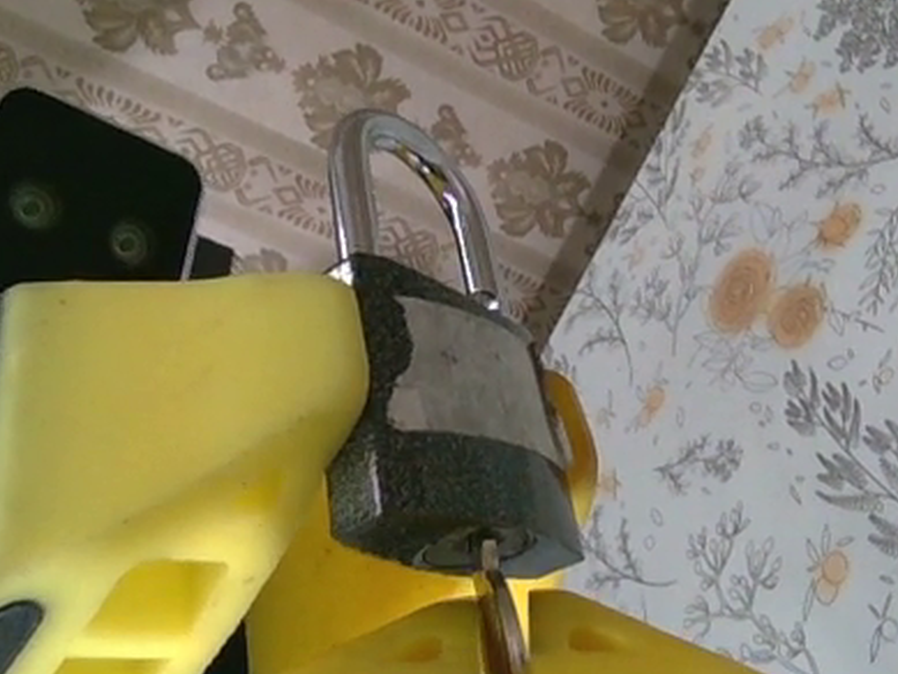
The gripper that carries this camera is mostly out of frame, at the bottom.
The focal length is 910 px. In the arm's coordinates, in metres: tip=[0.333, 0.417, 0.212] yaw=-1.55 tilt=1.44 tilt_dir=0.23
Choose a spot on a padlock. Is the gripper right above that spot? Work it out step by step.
Padlock: pixel (446, 442)
Spot straight below the gripper: (498, 645)
Gap right in the picture ≈ 0.017 m (measured parallel to the ground, though from here the point appears left of the landing spot)
Gap up in the picture ≈ 0.008 m
Picture right, in the arm's axes = (cos(yaw), sin(yaw)) = (cos(-1.55), sin(-1.55)) = (0.021, -1.000)
Picture up, in the arm's axes = (-sin(yaw), cos(yaw)) = (1.000, 0.021)
Move = gap right × picture right + gap up × picture up = 0.017 × (0.021, -1.000) + 0.008 × (1.000, 0.021) = (0.008, -0.017) m
Target = tip + move = (0.333, 0.417) + (0.008, -0.017) = (0.341, 0.400) m
Length of the move = √(0.008² + (-0.017)²) = 0.019 m
Lined up (within 0.02 m)? 0.019 < 0.02, so yes
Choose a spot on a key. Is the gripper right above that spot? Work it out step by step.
Key: pixel (488, 615)
Spot straight below the gripper: (498, 645)
Gap right in the picture ≈ 0.009 m
Gap up in the picture ≈ -0.003 m
Picture right, in the arm's axes = (cos(yaw), sin(yaw)) = (cos(-1.55), sin(-1.55)) = (0.021, -1.000)
Picture up, in the arm's axes = (-sin(yaw), cos(yaw)) = (1.000, 0.021)
Move = gap right × picture right + gap up × picture up = 0.009 × (0.021, -1.000) + (-0.003) × (1.000, 0.021) = (-0.003, -0.009) m
Target = tip + move = (0.333, 0.417) + (-0.003, -0.009) = (0.330, 0.408) m
Length of the move = √((-0.003)² + (-0.009)²) = 0.009 m
Lined up (within 0.02 m)? 0.009 < 0.02, so yes
